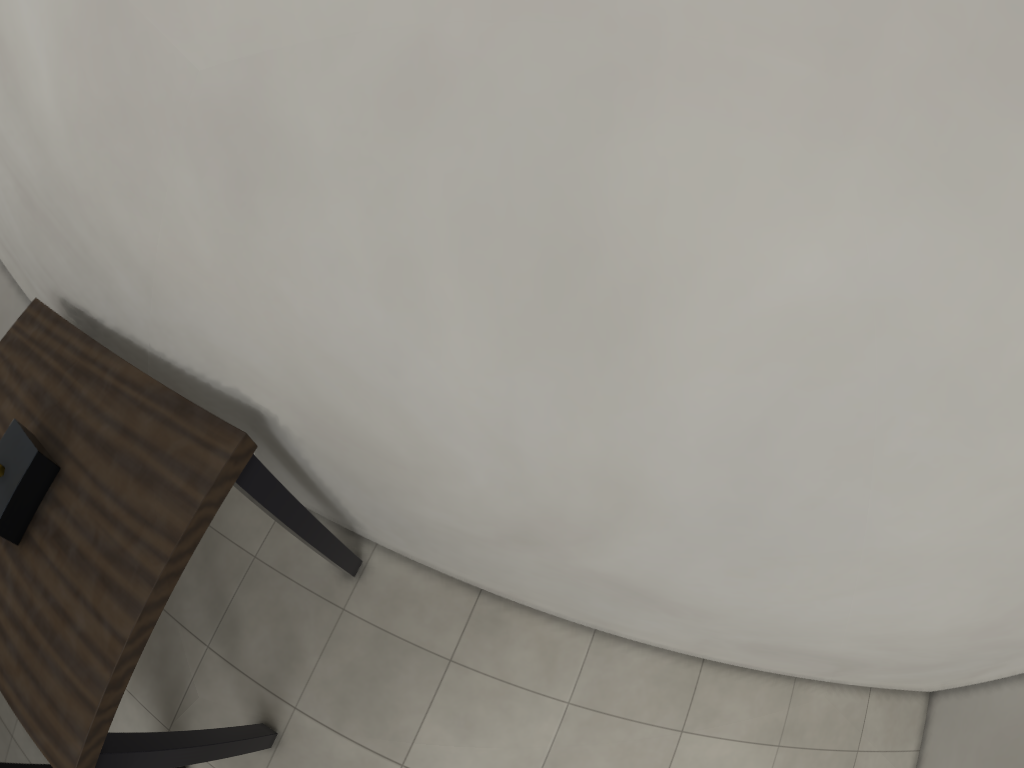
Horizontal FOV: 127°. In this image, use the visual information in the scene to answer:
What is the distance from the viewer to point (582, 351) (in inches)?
10.26

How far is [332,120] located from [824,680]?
1.493 m

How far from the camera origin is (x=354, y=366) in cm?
38.2

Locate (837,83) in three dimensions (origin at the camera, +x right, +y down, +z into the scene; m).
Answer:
(0.107, -0.099, 0.103)

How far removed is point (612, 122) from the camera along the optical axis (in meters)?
0.152

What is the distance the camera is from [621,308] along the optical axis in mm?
224

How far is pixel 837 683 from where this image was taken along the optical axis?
2.880ft

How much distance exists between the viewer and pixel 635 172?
165 millimetres

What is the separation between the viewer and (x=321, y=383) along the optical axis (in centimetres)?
43.9

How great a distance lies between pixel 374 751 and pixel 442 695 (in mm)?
228

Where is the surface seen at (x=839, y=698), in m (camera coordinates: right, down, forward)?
(0.913, 0.877, 0.851)

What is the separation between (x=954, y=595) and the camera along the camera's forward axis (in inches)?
12.41

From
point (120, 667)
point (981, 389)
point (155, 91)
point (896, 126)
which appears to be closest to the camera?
point (896, 126)

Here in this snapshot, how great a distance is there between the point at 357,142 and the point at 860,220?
226mm

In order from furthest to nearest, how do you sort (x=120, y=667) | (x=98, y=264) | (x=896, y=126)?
(x=98, y=264), (x=120, y=667), (x=896, y=126)

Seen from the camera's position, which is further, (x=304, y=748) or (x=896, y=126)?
(x=304, y=748)

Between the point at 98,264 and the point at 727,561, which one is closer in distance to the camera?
the point at 727,561

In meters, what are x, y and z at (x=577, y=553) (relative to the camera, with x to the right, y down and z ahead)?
(0.083, 0.215, 0.559)

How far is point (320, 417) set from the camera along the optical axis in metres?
0.521

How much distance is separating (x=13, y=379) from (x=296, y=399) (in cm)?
80.8

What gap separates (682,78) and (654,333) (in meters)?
0.129

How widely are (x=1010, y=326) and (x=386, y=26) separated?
30.6 cm

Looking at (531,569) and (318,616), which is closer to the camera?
(531,569)
